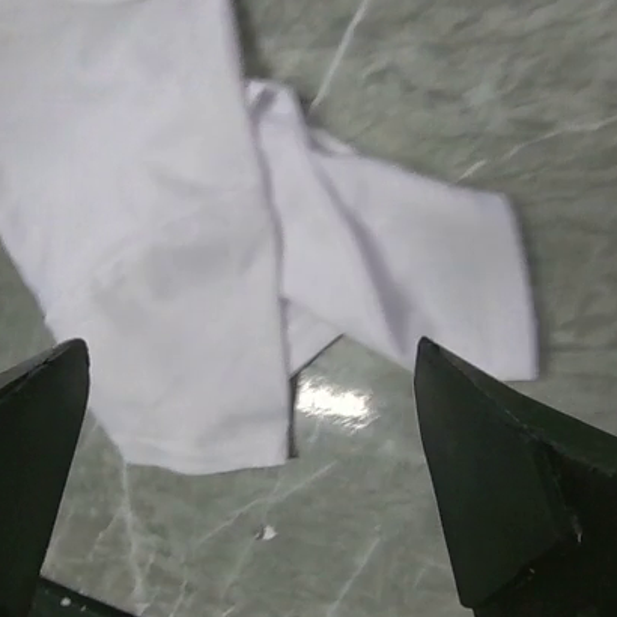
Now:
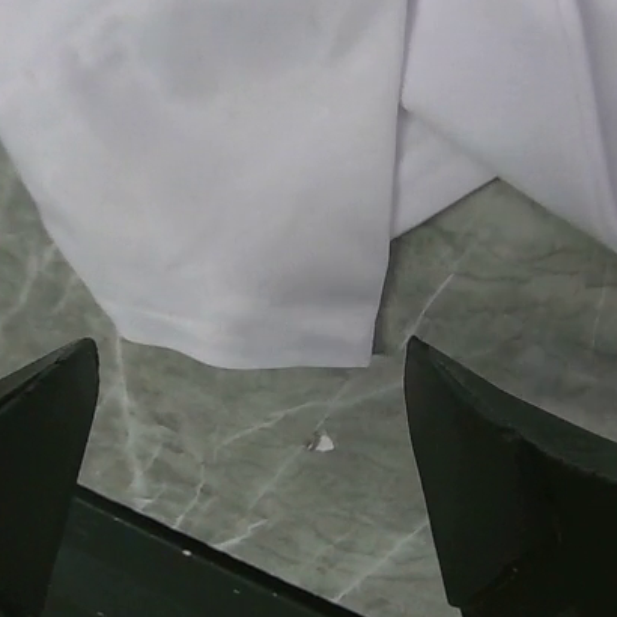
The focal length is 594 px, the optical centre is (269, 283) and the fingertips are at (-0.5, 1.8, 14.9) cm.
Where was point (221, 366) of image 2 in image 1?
[193, 474]
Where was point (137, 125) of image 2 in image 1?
[135, 318]
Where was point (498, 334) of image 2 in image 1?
[365, 434]
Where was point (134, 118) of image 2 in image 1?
[133, 314]
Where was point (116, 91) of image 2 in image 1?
[121, 299]
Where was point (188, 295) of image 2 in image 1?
[168, 423]
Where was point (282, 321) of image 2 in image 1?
[229, 435]
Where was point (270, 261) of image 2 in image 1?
[217, 395]
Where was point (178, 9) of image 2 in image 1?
[155, 253]
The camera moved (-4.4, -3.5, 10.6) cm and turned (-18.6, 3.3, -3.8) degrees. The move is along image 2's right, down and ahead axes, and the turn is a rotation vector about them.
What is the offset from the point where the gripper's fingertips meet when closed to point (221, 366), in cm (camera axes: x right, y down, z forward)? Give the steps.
Same point in image 1: (193, 474)
Lens distortion: small
With the camera's turn undone = (193, 474) rotated by (18.6, -3.3, 3.8) degrees = (156, 270)
Parallax in y = 270 − 366 = -96 px
Pixels from centre = 270 − 283 = -13 px
Depth = (focal length × move down − pixels from centre × move ahead) ÷ parallax = (594 × (-3.5) − (-13) × 10.6) ÷ (-96) = (-2079 − (-137.8)) ÷ (-96) = -1941.2 ÷ (-96) = 20.2 cm
Right of the camera = (x − centre x) × depth ÷ focal length = (221 − 269) × 20.2 ÷ 594 = -1.6 cm
Down from the camera = (y − centre y) × depth ÷ focal length = (366 − 283) × 20.2 ÷ 594 = 2.8 cm
Offset = (right, down, depth) − fingertips = (-1.6, 2.8, 20.2) − (-0.5, 1.8, 14.9) = (-1.1, 1.0, 5.3) cm
Would the fingertips close on that exact spot? no
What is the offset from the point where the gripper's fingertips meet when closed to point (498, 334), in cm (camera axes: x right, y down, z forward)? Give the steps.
Same point in image 1: (365, 434)
Lens distortion: small
With the camera's turn undone = (365, 434) rotated by (18.6, -3.3, 3.8) degrees = (324, 242)
Parallax in x = 324 − 498 = -174 px
Pixels from centre = 324 − 269 = 55 px
Depth = (focal length × move right − pixels from centre × move ahead) ÷ parallax = (594 × (-4.4) − 55 × 10.6) ÷ (-174) = (-2613.6 − 583) ÷ (-174) = -3196.6 ÷ (-174) = 18.4 cm
Right of the camera = (x − centre x) × depth ÷ focal length = (498 − 269) × 18.4 ÷ 594 = 7.1 cm
Down from the camera = (y − centre y) × depth ÷ focal length = (334 − 283) × 18.4 ÷ 594 = 1.6 cm
Offset = (right, down, depth) − fingertips = (7.1, 1.6, 18.4) − (-0.5, 1.8, 14.9) = (7.6, -0.2, 3.5) cm
Would the fingertips close on that exact spot? no
